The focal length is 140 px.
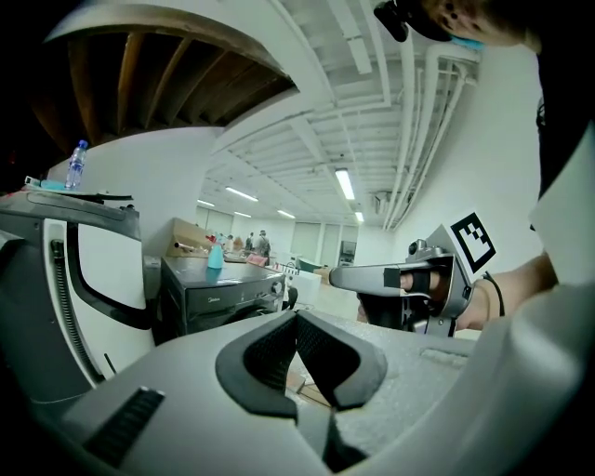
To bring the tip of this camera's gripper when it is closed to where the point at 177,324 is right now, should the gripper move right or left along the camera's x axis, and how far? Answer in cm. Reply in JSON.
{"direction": "left", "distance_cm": 52.7}

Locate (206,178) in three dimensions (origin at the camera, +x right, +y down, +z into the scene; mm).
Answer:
(-2780, -1863, 3691)

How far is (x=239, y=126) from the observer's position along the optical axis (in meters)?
1.452

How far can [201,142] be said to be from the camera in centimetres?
145.4

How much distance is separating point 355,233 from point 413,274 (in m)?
5.704

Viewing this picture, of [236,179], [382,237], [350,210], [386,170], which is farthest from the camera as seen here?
[382,237]

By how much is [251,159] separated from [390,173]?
2.777 meters

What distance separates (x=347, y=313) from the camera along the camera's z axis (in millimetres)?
2775

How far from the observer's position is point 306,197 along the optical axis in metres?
4.334

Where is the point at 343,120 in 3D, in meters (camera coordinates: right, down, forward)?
(0.484, -1.239, 1.175)

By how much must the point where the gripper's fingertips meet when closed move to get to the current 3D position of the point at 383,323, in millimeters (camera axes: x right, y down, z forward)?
(97, 50, 30)

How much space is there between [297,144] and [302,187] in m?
1.636

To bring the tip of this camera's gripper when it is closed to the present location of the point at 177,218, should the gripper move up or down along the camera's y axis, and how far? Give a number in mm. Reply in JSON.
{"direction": "up", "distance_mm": 299}

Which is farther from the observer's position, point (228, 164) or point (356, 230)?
point (356, 230)

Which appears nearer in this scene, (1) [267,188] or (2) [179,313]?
(2) [179,313]

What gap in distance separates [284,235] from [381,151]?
4951mm

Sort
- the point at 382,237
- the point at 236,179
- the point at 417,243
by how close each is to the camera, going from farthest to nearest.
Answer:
the point at 382,237 > the point at 236,179 > the point at 417,243

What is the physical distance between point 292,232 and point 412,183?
4.755 m

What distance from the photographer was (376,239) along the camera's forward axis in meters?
5.080

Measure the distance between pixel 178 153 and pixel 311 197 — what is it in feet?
11.712

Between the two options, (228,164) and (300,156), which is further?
(228,164)

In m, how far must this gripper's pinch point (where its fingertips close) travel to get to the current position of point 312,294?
3.598

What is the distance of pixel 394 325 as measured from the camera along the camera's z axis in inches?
5.18

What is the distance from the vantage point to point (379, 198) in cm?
305.6

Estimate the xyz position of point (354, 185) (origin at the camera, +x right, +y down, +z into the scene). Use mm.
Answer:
(1331, -1233, 3013)

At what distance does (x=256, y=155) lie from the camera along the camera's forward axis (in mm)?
2501

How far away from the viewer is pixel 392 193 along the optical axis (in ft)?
7.586
